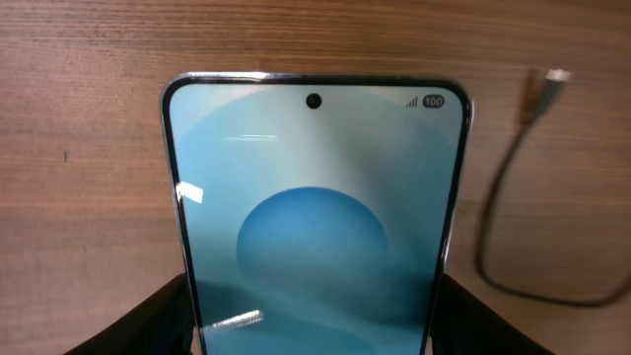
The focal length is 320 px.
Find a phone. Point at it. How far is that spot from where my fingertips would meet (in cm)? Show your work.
Where the fingertips would meet: at (312, 291), depth ≈ 9.5 cm
Phone: at (315, 197), depth ≈ 7.8 cm
Ahead = object depth - fingertip depth = 7.8 - 9.5 = -1.7 cm
Right of the fingertips ≈ 0.1 cm
Down from the fingertips ≈ -2.9 cm
Total distance = √(ahead² + right² + down²) = √((-1.7)² + 0.1² + (-2.9)²) = 3.4 cm
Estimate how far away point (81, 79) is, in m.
0.177
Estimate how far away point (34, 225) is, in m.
0.193
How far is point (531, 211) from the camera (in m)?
0.258
